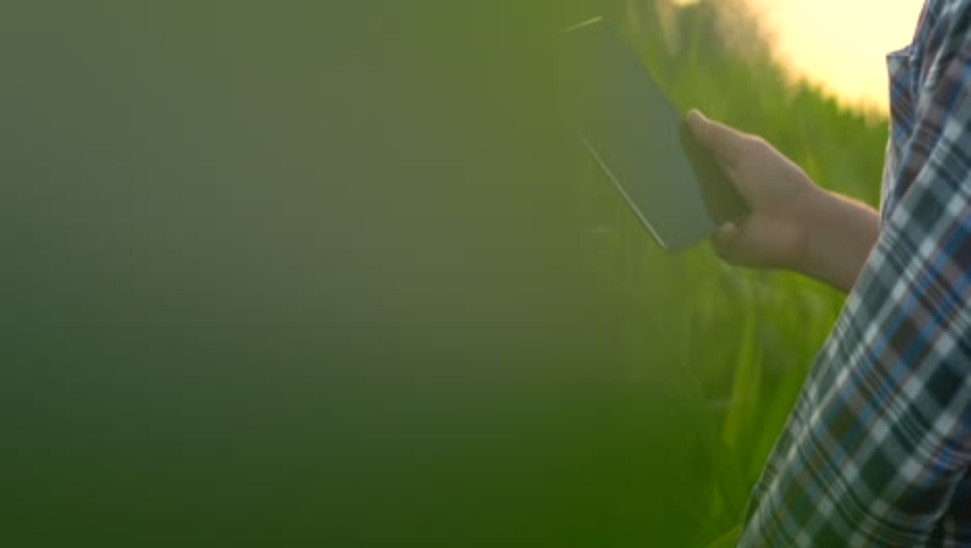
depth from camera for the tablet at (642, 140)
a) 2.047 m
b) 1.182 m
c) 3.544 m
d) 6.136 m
b
